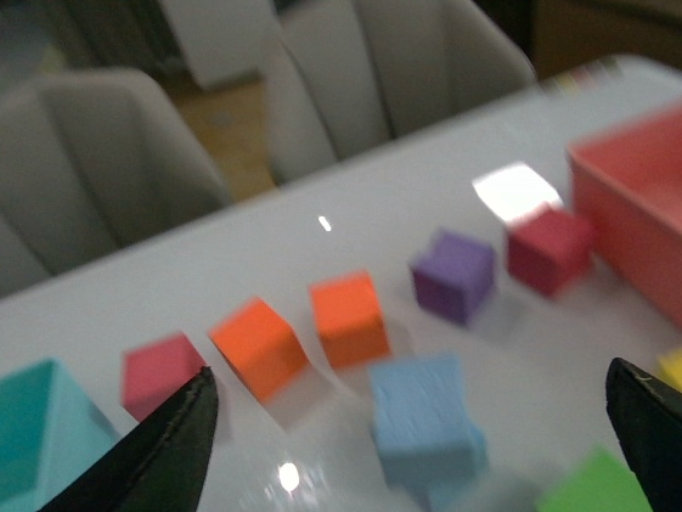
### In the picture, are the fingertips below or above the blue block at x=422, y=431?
above

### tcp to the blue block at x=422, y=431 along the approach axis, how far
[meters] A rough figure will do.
around 0.12 m

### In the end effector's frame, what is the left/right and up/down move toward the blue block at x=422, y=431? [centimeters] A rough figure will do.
right by 3 cm and down by 16 cm

